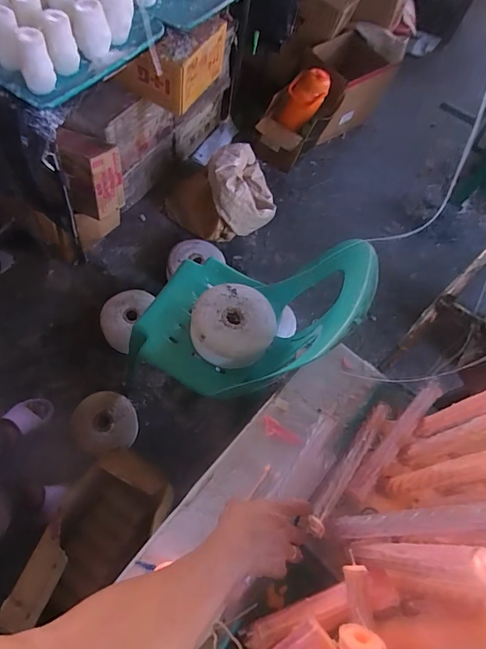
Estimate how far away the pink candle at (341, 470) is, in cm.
65.8
